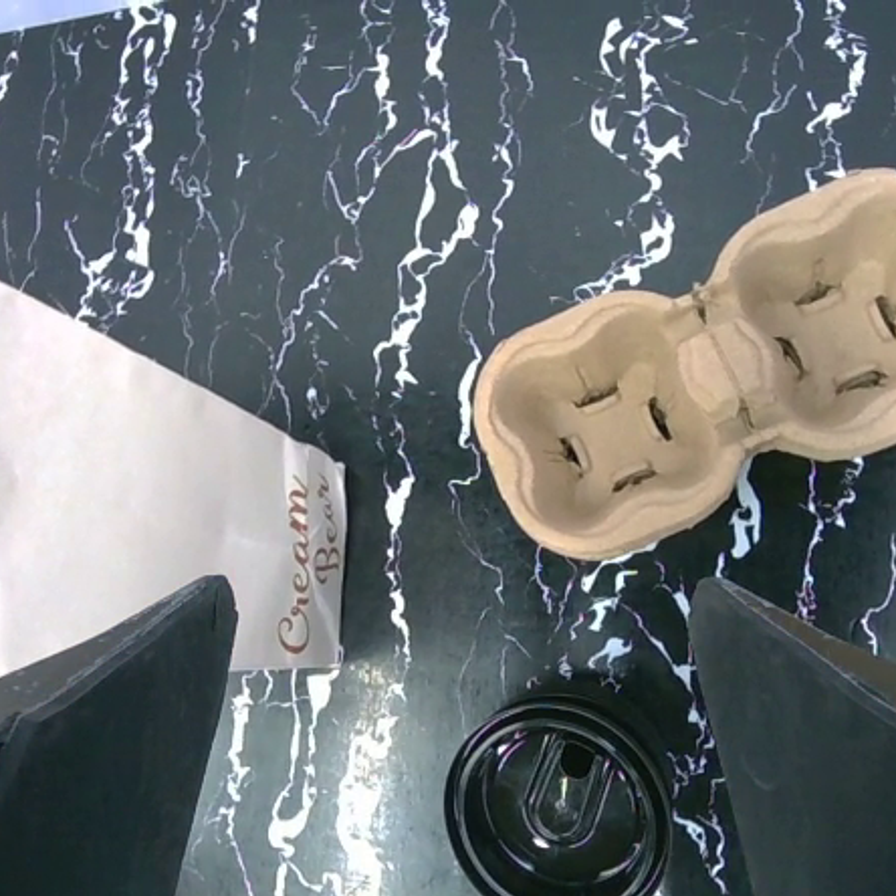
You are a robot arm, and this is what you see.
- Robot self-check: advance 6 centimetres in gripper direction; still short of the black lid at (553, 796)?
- no
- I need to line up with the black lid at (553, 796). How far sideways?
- right by 4 centimetres
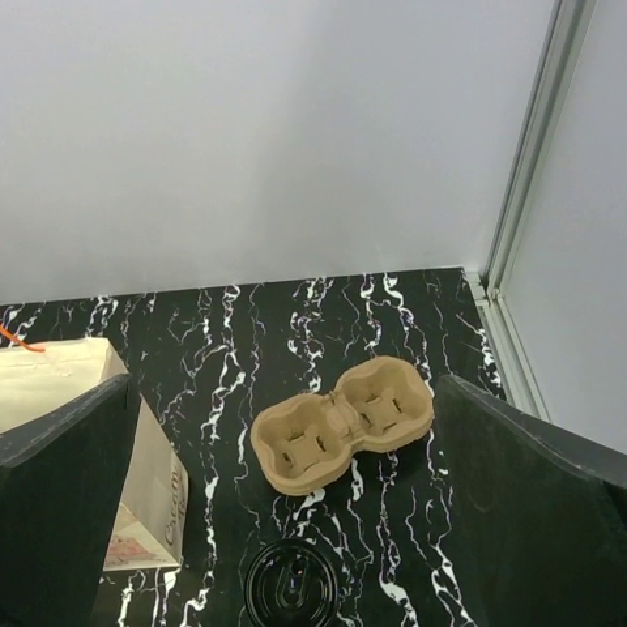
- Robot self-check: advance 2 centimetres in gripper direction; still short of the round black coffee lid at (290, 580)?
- yes
